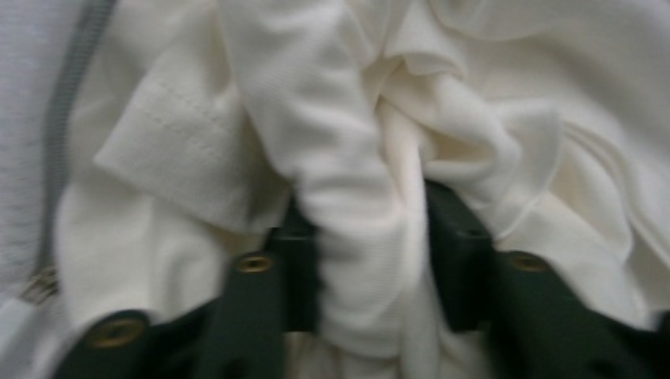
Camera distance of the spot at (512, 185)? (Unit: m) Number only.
0.095
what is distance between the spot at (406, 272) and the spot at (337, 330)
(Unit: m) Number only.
0.020
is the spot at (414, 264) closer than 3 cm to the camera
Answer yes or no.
no
